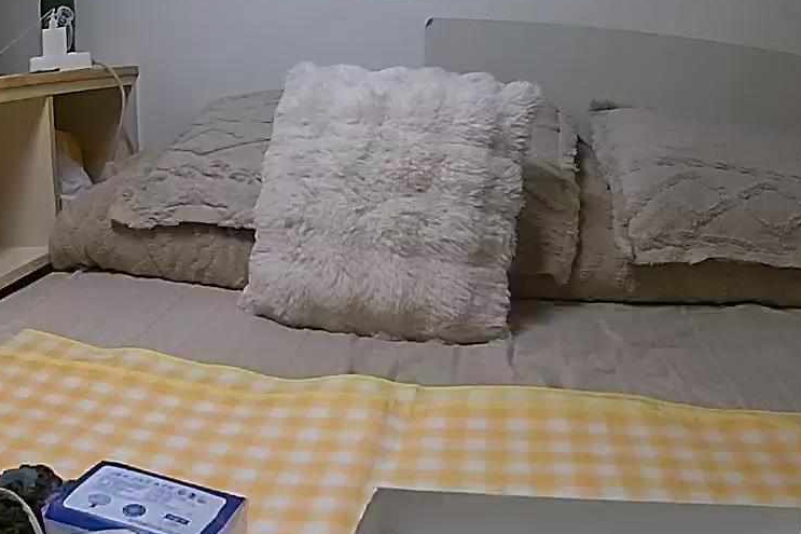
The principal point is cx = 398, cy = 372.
Please state where the blue-and-white pack is relative to the camera as three numbers (x, y, z) in inches, using axes x right, y down, z forward.
(-5.4, 3.9, 19.7)
